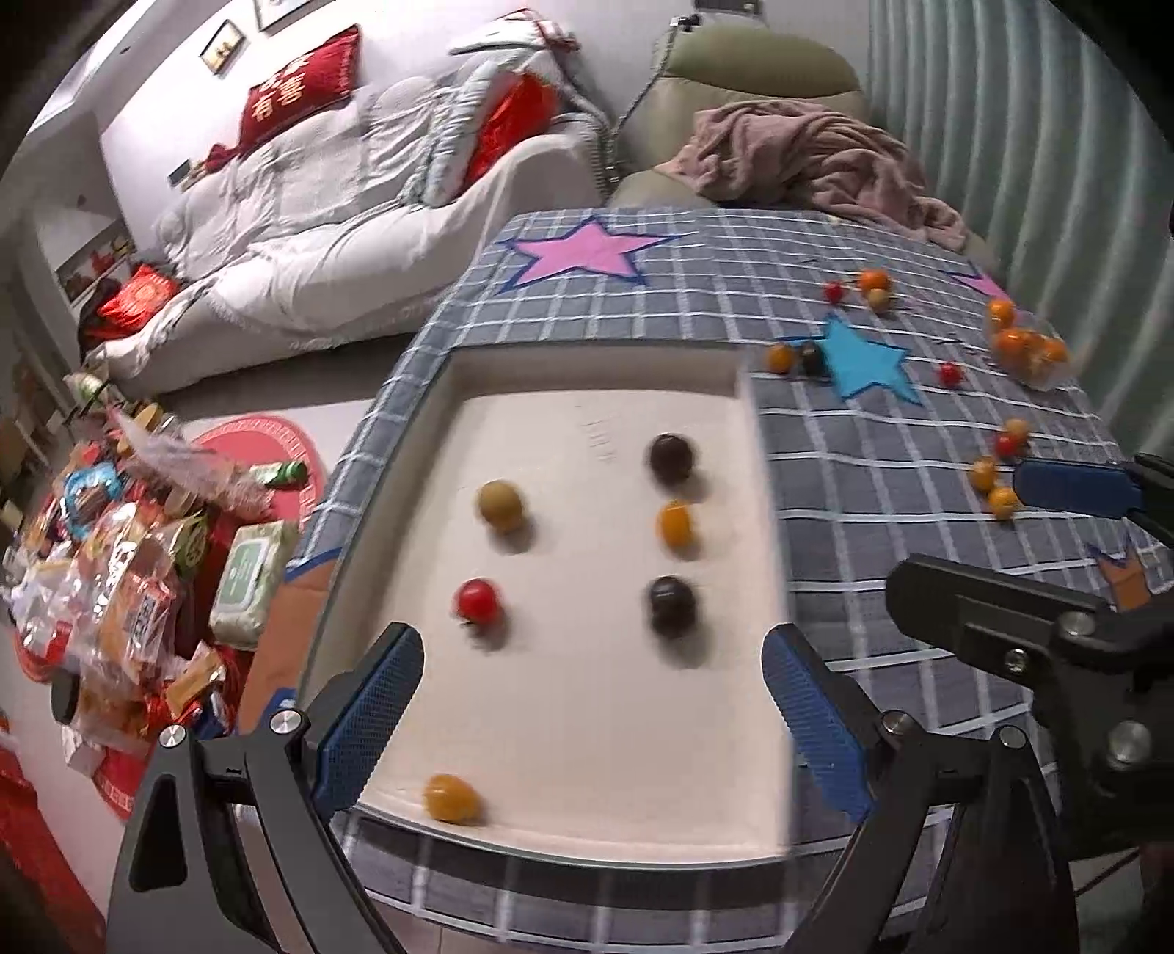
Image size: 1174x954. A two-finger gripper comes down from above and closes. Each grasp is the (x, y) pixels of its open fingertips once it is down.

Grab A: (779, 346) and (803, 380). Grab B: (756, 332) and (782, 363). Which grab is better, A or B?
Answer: A

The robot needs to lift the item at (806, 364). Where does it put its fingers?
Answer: [[748, 360], [839, 365]]

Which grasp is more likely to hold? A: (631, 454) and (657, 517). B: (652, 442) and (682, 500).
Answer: B

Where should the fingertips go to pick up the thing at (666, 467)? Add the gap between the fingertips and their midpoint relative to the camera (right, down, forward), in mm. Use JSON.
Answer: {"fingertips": [[613, 456], [731, 484]], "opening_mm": 70, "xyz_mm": [44, -18, 251]}

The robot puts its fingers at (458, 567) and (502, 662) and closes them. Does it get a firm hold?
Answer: Yes

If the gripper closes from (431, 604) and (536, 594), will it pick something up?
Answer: Yes

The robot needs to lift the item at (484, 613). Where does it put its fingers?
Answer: [[445, 636], [518, 583]]

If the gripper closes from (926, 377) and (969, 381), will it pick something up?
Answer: Yes

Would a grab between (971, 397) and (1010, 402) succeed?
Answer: No

